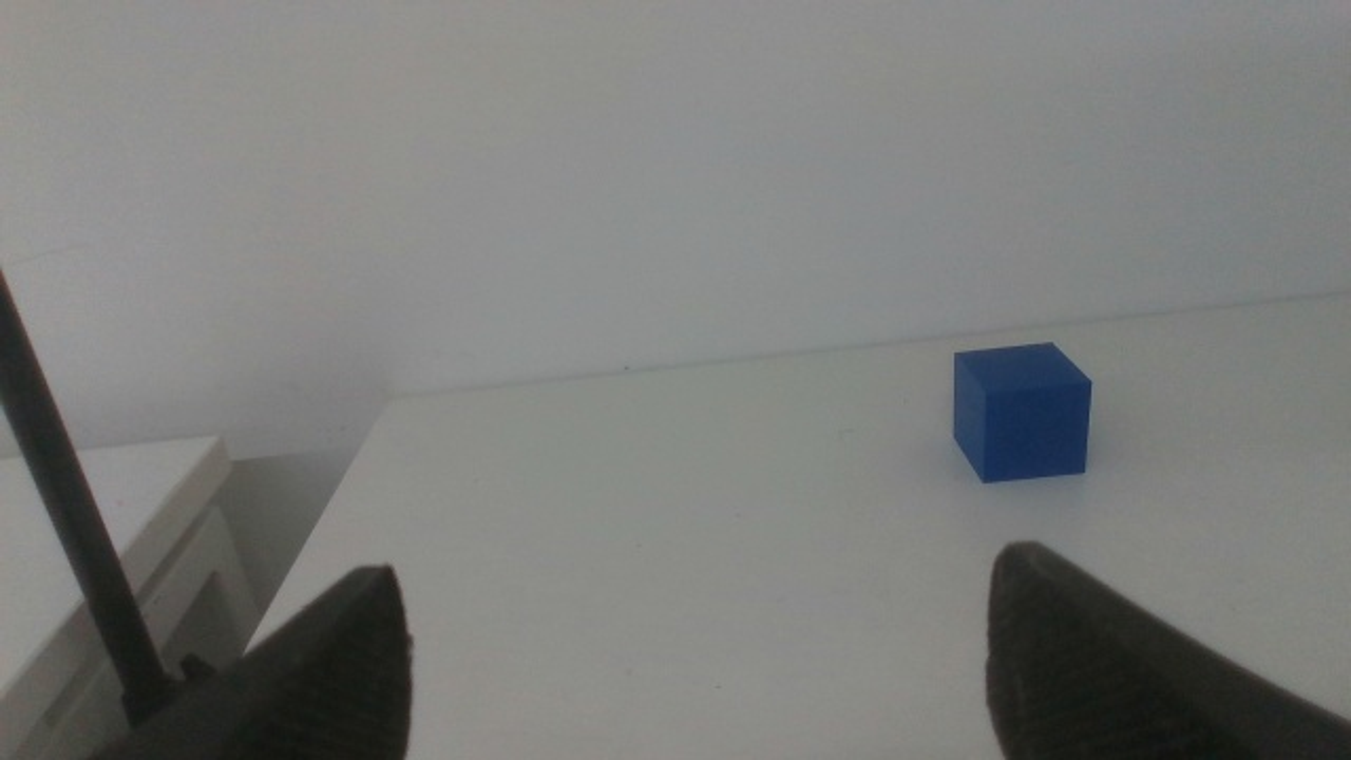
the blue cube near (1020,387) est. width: 0.066 m.
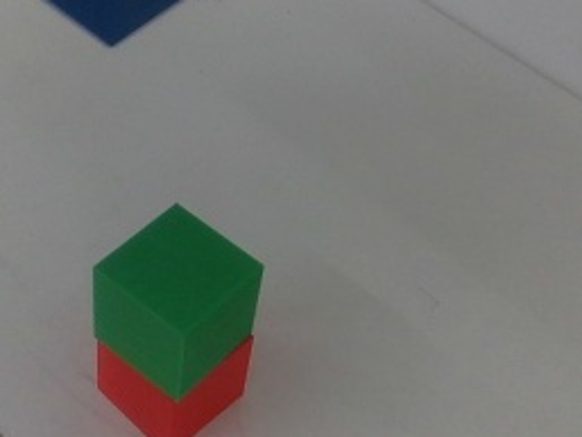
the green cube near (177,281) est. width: 0.067 m.
